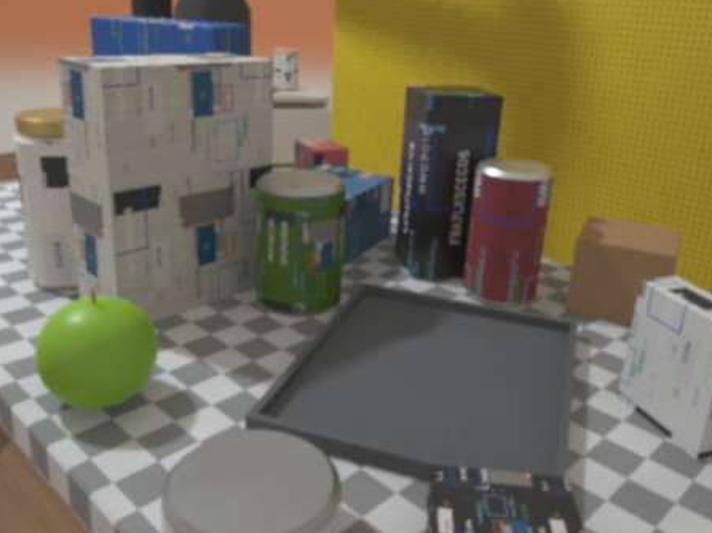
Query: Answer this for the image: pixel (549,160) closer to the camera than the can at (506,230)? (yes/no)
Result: No.
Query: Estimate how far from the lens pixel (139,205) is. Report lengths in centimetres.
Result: 50.5
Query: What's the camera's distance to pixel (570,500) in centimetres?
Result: 33.3
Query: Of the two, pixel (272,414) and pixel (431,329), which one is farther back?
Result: pixel (431,329)
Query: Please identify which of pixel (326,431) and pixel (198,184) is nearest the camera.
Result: pixel (326,431)
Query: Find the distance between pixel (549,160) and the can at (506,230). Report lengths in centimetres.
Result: 47.2
